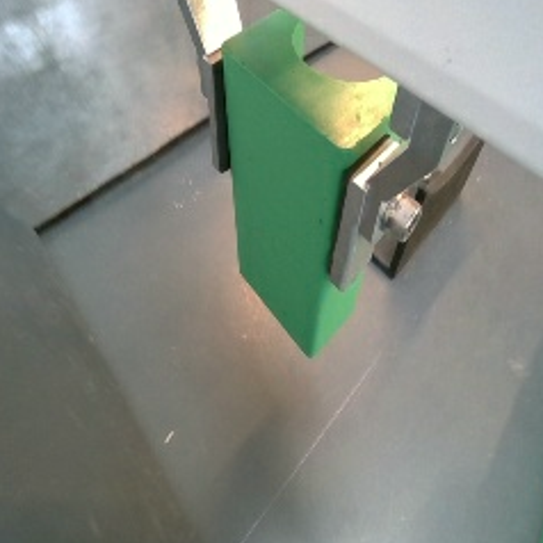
Give me the depth of the spot at pixel (76, 418).
=> About 196 millimeters.
Depth-wise, how much farther is the spot at pixel (87, 108) than the spot at pixel (240, 354)?
=> About 55 millimeters.
the camera and the spot at pixel (345, 352) less than 160 millimeters apart? (Y/N)
=> N.
Measure the straight-line distance from the spot at pixel (12, 284) to the spot at pixel (192, 423).
=> About 140 millimeters.
